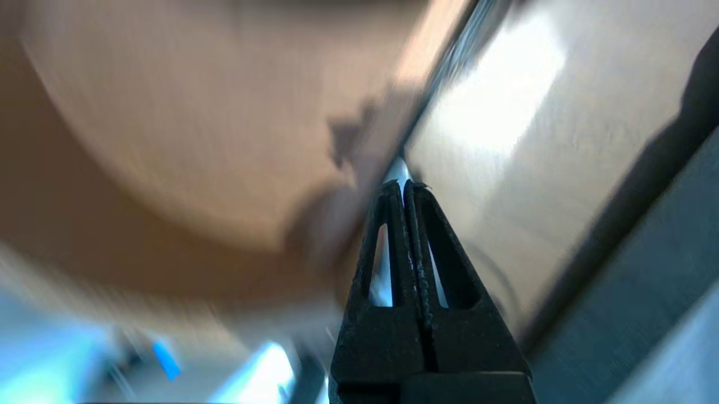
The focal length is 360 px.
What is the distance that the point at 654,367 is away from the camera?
0.374m

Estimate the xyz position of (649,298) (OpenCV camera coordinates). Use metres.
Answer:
(0.357, 0.118, 0.446)

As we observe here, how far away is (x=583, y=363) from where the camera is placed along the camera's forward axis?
49.7cm

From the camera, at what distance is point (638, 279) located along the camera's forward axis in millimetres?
481

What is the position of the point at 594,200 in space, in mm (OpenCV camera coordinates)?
(411, -7, 636)

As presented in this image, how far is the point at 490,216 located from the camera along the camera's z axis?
684mm

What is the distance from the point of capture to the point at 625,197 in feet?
2.046

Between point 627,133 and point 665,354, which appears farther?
point 627,133

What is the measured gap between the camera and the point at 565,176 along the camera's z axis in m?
0.637

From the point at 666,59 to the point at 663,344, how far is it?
1.446ft

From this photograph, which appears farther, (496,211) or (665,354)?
(496,211)

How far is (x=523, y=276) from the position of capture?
0.696 meters

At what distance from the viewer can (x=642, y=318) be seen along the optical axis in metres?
0.438

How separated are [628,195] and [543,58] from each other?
0.279m

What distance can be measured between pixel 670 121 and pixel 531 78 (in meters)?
0.230

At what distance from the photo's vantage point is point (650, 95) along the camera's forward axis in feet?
1.893

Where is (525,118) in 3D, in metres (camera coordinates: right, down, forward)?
(0.284, -0.150, 0.627)

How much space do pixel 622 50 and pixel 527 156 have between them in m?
0.213

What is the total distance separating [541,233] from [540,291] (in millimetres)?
117

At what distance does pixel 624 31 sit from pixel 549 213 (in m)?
0.312
